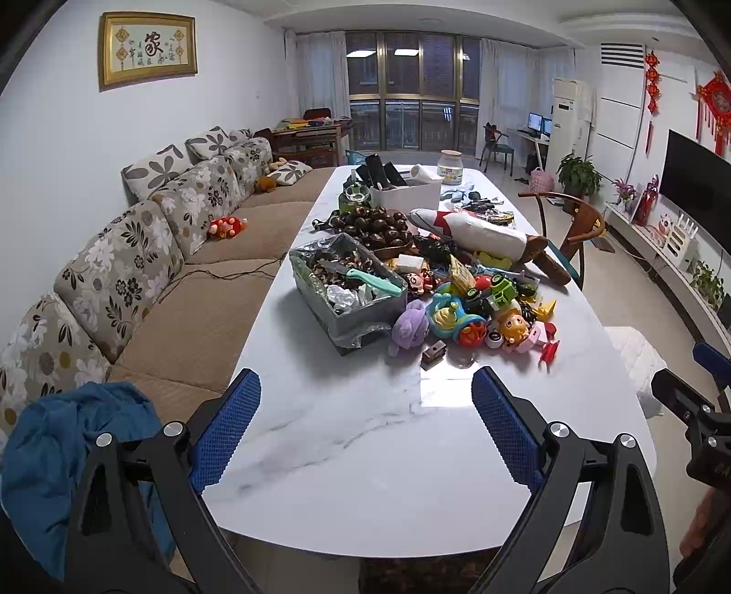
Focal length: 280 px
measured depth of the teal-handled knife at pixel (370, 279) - 47.5 centimeters
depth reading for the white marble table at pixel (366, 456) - 34.3 centimeters
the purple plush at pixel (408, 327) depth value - 43.2 centimeters
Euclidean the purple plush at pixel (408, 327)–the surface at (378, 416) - 14.5 centimeters
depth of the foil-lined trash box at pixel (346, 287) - 49.2 centimeters
